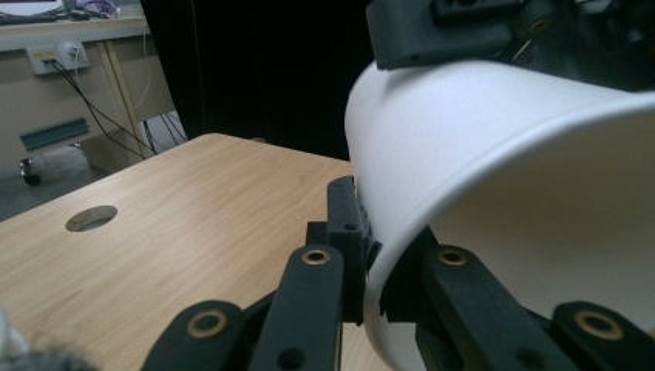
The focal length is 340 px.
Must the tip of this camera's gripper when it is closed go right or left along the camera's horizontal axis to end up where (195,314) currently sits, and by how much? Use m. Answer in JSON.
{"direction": "left", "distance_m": 0.034}

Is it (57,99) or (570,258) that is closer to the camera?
(570,258)

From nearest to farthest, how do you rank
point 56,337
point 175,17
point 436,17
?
point 436,17, point 56,337, point 175,17

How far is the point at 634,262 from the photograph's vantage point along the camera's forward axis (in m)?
0.114

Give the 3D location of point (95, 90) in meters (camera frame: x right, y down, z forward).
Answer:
(-0.896, -0.366, 1.285)

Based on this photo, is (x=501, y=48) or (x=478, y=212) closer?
(x=501, y=48)

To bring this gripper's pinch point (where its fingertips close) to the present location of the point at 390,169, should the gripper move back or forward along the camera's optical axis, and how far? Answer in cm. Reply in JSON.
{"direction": "back", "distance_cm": 2.7}

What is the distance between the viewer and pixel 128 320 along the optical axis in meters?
0.248

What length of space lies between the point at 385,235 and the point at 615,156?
0.077m

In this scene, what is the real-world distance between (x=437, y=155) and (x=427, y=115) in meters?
0.015

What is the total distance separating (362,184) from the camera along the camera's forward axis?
104mm

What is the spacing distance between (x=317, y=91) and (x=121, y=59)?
815 mm

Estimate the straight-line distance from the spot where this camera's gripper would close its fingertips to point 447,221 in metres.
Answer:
0.072

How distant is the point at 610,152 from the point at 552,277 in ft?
0.218

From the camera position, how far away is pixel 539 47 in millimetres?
104

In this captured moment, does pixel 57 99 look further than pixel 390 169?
Yes

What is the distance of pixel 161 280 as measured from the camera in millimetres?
283

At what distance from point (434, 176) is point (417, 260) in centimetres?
2.2

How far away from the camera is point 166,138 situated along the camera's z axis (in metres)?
1.662

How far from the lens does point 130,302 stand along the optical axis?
0.264 metres

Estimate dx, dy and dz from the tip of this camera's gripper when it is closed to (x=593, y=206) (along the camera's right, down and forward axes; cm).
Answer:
(8.5, 0.1, 0.6)

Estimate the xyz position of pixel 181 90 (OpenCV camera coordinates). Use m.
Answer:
(-0.579, -0.377, 1.333)

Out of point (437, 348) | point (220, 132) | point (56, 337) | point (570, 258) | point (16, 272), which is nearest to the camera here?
point (437, 348)

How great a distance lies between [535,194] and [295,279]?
0.117 meters

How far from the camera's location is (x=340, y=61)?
107.8cm

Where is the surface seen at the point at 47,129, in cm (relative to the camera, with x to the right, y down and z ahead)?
(-101.3, -20.2, 120.3)

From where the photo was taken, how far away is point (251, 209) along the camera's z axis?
0.371 meters
